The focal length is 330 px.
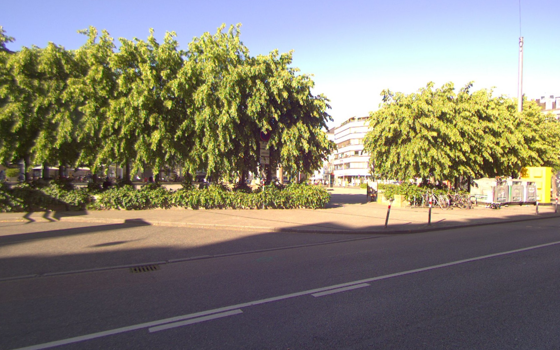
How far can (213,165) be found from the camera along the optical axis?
1507 cm

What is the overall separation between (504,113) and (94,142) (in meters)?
22.6

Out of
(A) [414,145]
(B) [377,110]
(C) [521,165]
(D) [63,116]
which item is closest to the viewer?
(D) [63,116]

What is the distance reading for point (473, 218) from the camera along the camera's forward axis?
12.6 metres

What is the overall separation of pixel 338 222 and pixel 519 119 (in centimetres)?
1742

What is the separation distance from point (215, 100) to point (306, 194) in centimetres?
592

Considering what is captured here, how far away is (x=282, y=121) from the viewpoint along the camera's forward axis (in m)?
15.3

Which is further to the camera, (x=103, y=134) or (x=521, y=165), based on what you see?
(x=521, y=165)

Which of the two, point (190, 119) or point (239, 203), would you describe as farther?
point (239, 203)

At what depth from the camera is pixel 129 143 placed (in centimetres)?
1412

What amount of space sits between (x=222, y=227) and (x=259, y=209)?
4.28 metres

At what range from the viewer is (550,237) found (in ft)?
27.1

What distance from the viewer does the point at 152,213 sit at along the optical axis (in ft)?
40.9

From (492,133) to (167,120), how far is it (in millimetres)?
18890

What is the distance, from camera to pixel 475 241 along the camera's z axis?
779 cm

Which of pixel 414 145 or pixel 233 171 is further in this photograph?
pixel 414 145

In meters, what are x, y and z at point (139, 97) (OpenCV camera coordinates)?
(-5.24, -2.78, 12.43)

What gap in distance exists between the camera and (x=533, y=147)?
21.8m

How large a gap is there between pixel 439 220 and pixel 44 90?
16.0 meters

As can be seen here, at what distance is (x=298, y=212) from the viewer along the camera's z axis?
44.6 ft

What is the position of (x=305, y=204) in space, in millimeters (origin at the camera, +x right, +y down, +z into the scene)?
(1290, 1403, 16183)

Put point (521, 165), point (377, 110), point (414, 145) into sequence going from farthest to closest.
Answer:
1. point (521, 165)
2. point (377, 110)
3. point (414, 145)

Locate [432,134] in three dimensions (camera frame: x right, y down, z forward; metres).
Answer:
(8.66, -2.18, 18.22)
